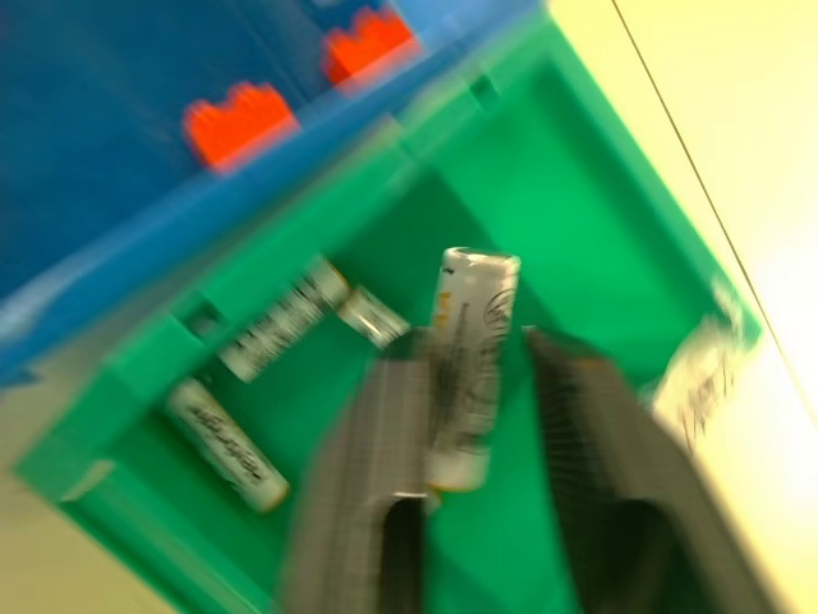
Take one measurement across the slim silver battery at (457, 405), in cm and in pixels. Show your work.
Actual size ≈ 4.9 cm
Opposite edges: (443, 491), (483, 253)
Size in pixels = √((483 - 443)² + (491 - 253)²) = 241 px
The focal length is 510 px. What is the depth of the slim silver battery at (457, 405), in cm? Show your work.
Depth = focal length · actual size / size in pixels = 510 · 4.9 / 241 = 10.4 cm
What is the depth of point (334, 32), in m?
0.19
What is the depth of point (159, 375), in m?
0.10
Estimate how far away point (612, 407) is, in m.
0.07
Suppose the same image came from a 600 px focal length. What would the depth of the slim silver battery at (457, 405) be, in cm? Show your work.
Depth = focal length · actual size / size in pixels = 600 · 4.9 / 241 = 12.2 cm
